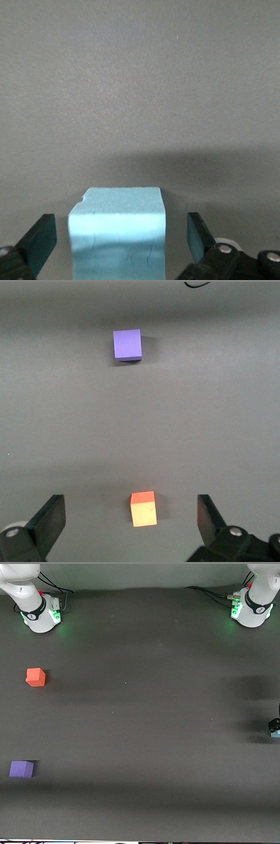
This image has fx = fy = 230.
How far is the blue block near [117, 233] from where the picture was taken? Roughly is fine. about 13 cm
